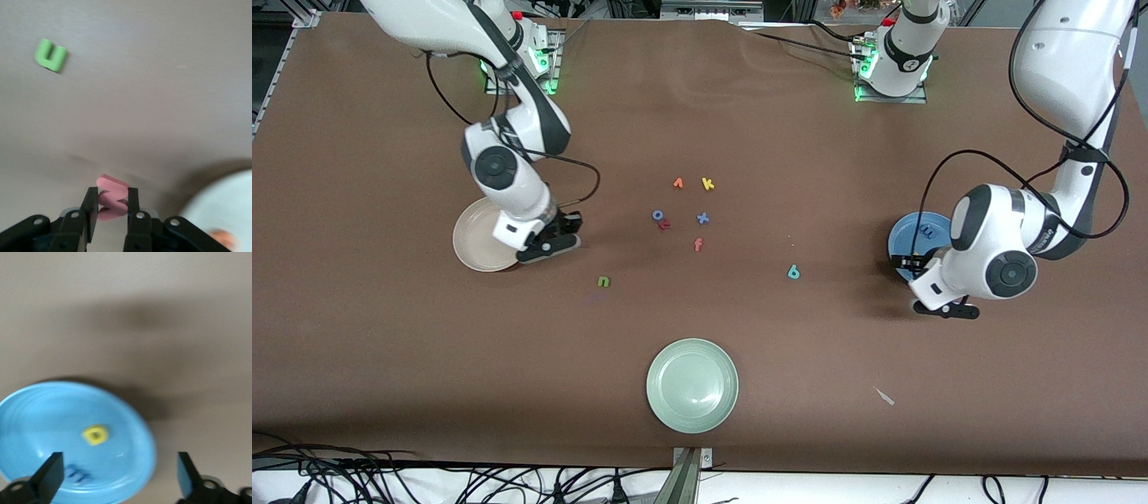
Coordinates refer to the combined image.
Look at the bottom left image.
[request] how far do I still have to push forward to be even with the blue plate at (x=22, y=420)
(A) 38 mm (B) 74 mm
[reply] B
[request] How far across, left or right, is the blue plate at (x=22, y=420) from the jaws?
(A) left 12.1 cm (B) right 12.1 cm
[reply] A
